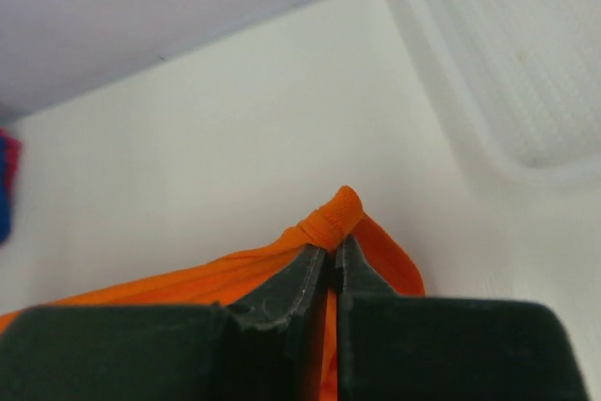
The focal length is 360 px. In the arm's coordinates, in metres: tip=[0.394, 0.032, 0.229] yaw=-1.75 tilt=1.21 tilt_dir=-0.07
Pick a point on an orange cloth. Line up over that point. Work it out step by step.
Orange cloth: pixel (330, 220)
Spot straight below the gripper: (405, 282)
Offset right in the picture ≈ 0.004 m
Offset up in the picture ≈ 0.006 m
Picture right, in the arm's axes = (cos(yaw), sin(yaw)) = (cos(-1.75), sin(-1.75)) = (-0.178, -0.984)
Picture up, in the arm's axes = (-sin(yaw), cos(yaw)) = (0.984, -0.178)
Move = offset right * picture right + offset up * picture up = 0.004 * (-0.178, -0.984) + 0.006 * (0.984, -0.178) = (0.005, -0.005) m
Goal = tip + move = (0.394, 0.032) + (0.005, -0.005) = (0.399, 0.027) m
Distance to move = sqrt(0.005^2 + (-0.005)^2) = 0.007 m
Lined up before moving (within 0.02 m)? 0.007 < 0.02, so yes
